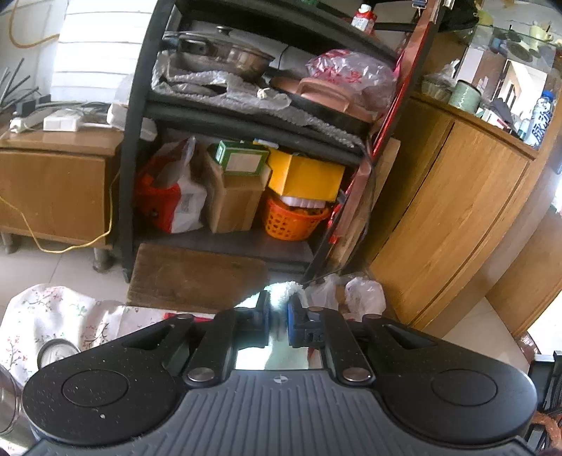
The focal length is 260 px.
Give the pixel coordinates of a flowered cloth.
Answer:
(53,319)

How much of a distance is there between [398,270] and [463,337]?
0.681 metres

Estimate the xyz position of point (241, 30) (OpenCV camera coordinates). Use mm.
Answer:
(-125, -654, 634)

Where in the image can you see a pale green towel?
[285, 290]

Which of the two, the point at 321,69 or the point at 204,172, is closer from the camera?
the point at 321,69

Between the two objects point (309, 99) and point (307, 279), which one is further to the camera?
point (307, 279)

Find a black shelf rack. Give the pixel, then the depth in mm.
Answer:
(141, 116), 419 mm

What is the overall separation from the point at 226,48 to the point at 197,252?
42.2 cm

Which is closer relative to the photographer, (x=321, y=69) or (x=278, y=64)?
(x=321, y=69)

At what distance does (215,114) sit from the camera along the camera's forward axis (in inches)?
18.78

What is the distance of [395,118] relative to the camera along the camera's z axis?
1.796 ft

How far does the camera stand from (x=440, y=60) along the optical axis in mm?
715

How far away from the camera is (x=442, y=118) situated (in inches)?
25.63

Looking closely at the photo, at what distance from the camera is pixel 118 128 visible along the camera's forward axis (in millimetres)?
508

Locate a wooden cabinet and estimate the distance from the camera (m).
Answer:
(453, 218), 0.615 m

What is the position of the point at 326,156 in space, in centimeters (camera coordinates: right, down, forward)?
(10.8, -18.8, 59.1)

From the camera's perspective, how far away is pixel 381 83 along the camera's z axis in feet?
1.570

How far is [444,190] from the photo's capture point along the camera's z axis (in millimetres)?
653

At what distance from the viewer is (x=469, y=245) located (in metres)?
0.558

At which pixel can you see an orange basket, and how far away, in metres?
[293,219], 0.799 metres

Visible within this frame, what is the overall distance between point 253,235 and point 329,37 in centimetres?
60.4
